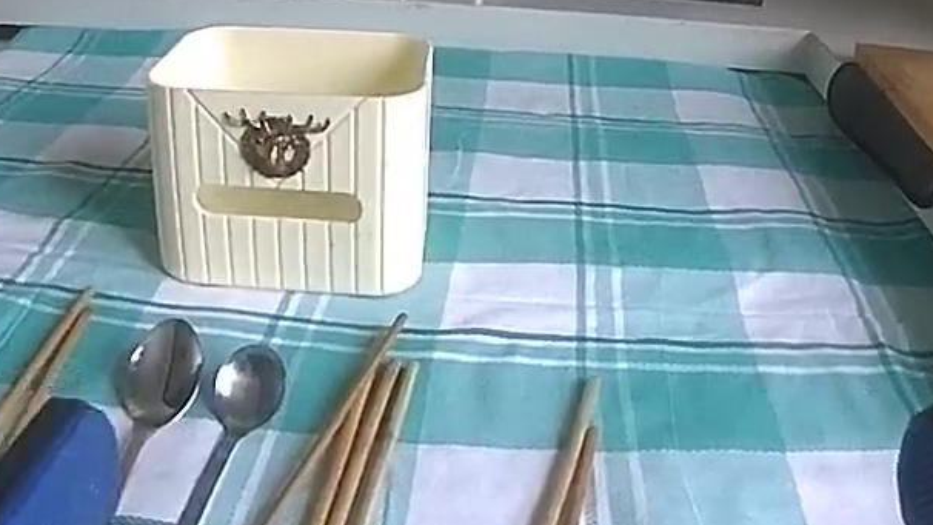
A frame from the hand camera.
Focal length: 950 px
Prompt: To slide the cream utensil box at <285, 137> to the nearest side edge of the photo, which way should it move, left or right?
Response: left

Prompt: Would the cream utensil box at <285, 137> get closer to the centre if the camera's view shifted left?
Response: yes

